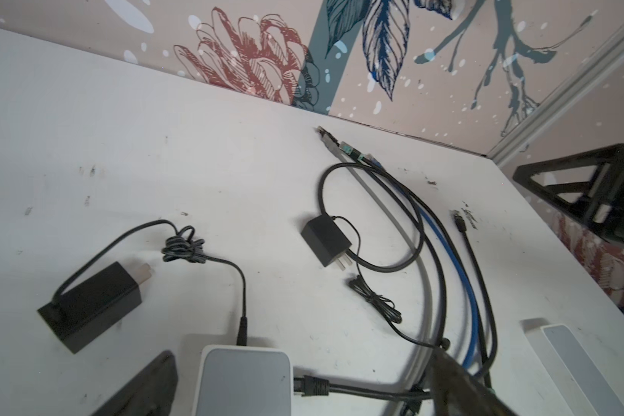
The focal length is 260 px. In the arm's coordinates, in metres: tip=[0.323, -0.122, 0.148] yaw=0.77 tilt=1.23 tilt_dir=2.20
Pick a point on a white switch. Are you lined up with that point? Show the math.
White switch: pixel (245, 395)
Where the gripper would land if it went straight down: (236, 410)
Error right in the image ≈ 0.005 m
Error up in the image ≈ 0.008 m
Image right, in the arm's axes = (cos(yaw), sin(yaw)) = (cos(0.77), sin(0.77)) = (0.718, 0.696)
Image up, in the arm's axes = (-sin(yaw), cos(yaw)) = (-0.696, 0.718)
Move = error right * image right + error up * image up = 0.005 * (0.718, 0.696) + 0.008 * (-0.696, 0.718) = (-0.002, 0.009) m
Target = tip + move = (0.323, -0.122) + (-0.002, 0.009) = (0.321, -0.113) m
Length of the move = sqrt((-0.002)^2 + 0.009^2) = 0.009 m
Lined up (within 0.02 m)? 0.009 < 0.02, so yes
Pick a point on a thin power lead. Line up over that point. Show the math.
Thin power lead: pixel (241, 331)
Where the gripper would land if it went straight down: (236, 410)
Error right in the image ≈ -0.003 m
Error up in the image ≈ 0.050 m
Image right, in the arm's axes = (cos(yaw), sin(yaw)) = (cos(0.77), sin(0.77)) = (0.718, 0.696)
Image up, in the arm's axes = (-sin(yaw), cos(yaw)) = (-0.696, 0.718)
Move = error right * image right + error up * image up = -0.003 * (0.718, 0.696) + 0.050 * (-0.696, 0.718) = (-0.037, 0.034) m
Target = tip + move = (0.323, -0.122) + (-0.037, 0.034) = (0.286, -0.088) m
Length of the move = sqrt((-0.037)^2 + 0.034^2) = 0.050 m
Already lined up (within 0.02 m)? 0.050 >= 0.02, so no
